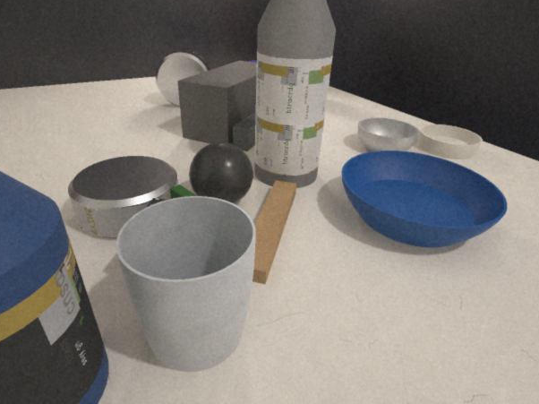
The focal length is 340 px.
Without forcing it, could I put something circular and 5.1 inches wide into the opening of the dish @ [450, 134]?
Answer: Nope
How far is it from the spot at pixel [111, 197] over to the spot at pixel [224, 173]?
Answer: 3.4 inches
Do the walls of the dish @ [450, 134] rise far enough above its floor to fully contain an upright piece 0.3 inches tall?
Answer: Yep
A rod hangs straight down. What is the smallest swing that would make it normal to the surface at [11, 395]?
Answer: 90 degrees
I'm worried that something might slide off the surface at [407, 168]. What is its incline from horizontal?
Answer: 60 degrees
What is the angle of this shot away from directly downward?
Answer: 57 degrees
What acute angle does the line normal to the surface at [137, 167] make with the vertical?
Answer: 0 degrees
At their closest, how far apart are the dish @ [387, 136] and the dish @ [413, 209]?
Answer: 2.0 inches
